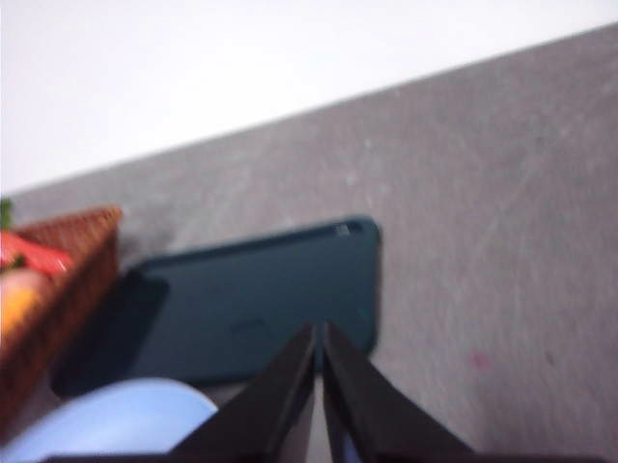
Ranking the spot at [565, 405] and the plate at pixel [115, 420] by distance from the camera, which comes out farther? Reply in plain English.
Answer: Comparing how far the spot at [565, 405] and the plate at pixel [115, 420] are from the camera, the farther is the plate at pixel [115, 420].
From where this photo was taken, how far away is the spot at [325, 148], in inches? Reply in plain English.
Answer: The spot at [325, 148] lies at roughly 23.1 inches from the camera.
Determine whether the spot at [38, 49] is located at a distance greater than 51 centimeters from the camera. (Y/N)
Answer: Y
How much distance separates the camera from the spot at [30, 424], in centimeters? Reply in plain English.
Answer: Relative to the camera, the spot at [30, 424] sits at a depth of 32.5 centimeters.
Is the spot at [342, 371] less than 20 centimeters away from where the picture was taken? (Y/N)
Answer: Y
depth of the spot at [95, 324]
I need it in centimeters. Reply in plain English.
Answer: The range from the camera to the spot at [95, 324] is 39.5 centimeters.
